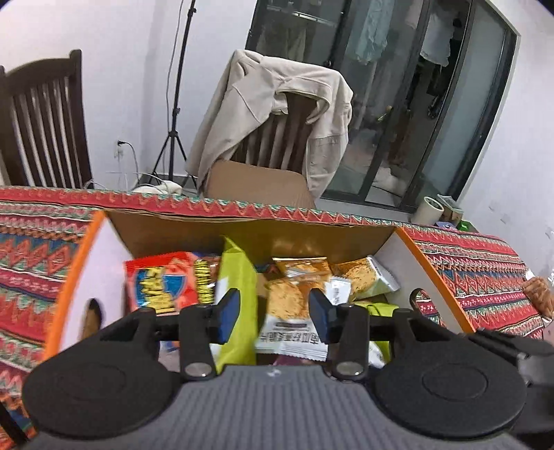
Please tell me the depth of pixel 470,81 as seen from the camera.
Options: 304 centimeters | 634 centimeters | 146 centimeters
146 centimeters
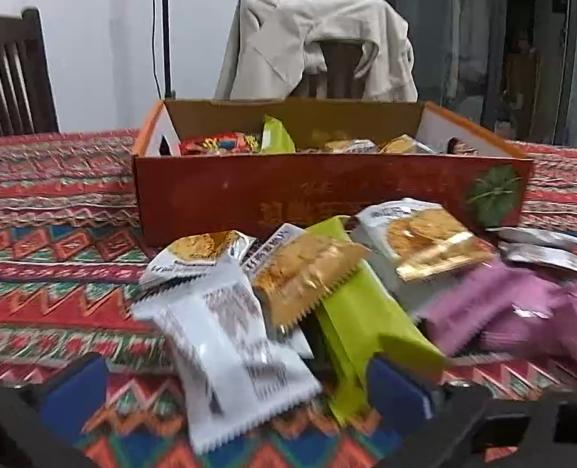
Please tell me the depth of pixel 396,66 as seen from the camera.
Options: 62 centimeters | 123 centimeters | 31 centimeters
123 centimeters
